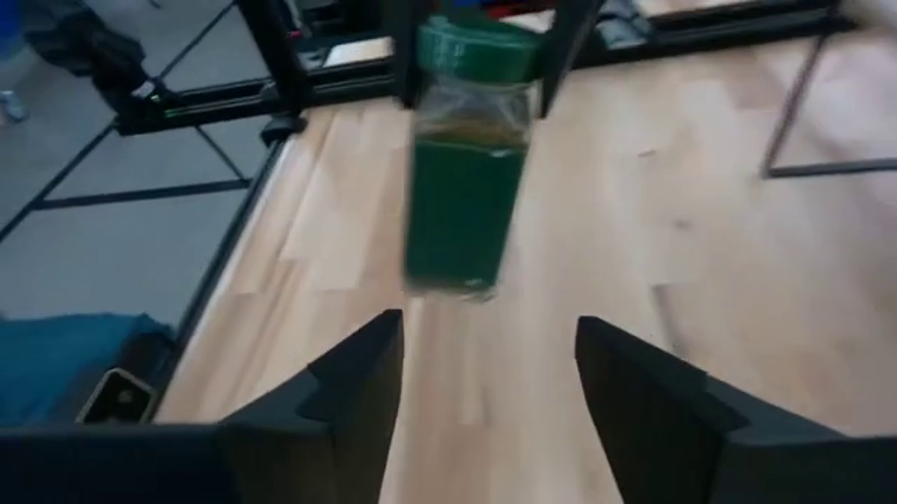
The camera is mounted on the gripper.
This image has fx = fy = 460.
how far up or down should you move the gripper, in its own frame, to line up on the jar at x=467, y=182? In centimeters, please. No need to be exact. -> Up by 2 cm.
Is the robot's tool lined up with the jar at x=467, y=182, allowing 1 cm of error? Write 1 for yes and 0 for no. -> 0
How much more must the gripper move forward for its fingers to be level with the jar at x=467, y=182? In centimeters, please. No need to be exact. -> 7 cm.
